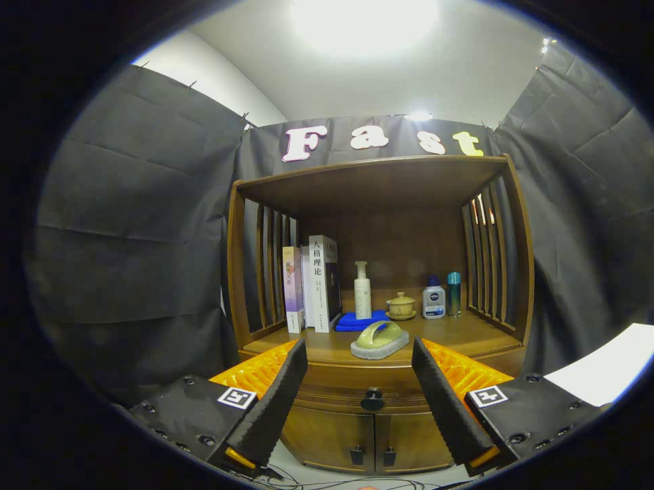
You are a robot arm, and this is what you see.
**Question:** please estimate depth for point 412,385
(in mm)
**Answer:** 276

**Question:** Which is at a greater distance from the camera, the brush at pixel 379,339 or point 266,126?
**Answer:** point 266,126

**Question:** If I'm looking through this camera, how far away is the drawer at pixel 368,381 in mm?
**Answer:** 299

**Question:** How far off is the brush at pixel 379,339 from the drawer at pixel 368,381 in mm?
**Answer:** 89

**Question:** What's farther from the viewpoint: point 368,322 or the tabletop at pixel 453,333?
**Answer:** point 368,322

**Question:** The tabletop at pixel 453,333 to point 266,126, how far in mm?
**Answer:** 1816

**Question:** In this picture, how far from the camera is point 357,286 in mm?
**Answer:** 572

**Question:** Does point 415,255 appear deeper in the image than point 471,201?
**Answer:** Yes.

